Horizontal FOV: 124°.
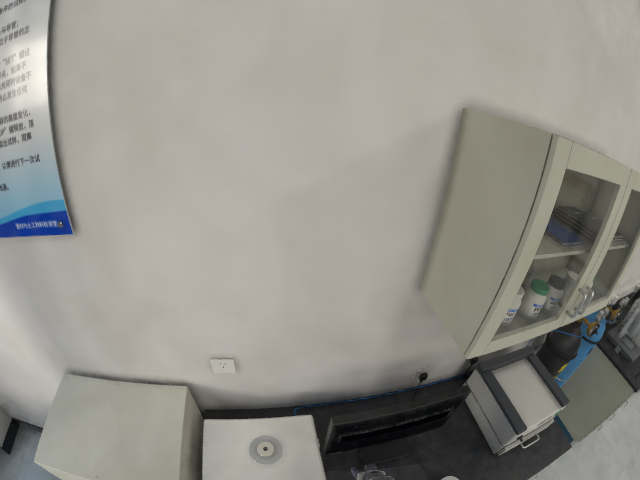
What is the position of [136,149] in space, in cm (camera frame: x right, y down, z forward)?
(-42.1, -20.8, 56.4)

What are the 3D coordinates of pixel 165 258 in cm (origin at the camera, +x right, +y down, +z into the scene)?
(-41.4, 5.0, 71.5)

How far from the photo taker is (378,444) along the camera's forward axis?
3.155 ft

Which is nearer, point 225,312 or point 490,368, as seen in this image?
point 225,312

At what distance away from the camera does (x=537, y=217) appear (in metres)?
0.464

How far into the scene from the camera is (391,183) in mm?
729

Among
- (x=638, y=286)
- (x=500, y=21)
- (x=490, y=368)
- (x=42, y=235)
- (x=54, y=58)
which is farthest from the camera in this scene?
(x=638, y=286)

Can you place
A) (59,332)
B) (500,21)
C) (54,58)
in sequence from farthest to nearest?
(59,332) > (500,21) > (54,58)

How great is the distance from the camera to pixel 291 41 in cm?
51.9

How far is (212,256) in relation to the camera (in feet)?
2.427

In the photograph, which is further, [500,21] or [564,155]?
[500,21]

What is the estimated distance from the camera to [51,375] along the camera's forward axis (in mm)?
879

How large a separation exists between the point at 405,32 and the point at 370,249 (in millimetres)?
577

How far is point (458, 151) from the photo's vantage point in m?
0.694

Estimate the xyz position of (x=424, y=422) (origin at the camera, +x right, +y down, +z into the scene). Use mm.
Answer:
(399, 697, 927)

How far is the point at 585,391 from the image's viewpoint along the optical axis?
139.3cm

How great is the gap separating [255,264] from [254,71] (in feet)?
1.584

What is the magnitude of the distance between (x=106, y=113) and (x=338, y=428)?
107.5 centimetres

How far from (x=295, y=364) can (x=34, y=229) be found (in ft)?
3.252

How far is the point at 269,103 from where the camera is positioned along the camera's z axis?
0.581 metres

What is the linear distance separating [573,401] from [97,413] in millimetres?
3036

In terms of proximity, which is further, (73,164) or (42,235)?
(42,235)

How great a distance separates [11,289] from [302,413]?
130.5 cm
